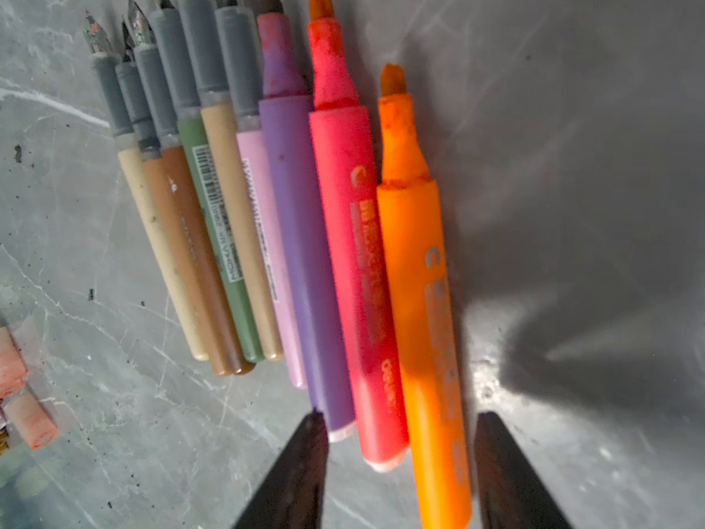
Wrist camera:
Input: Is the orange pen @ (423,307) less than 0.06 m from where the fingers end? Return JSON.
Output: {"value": true}
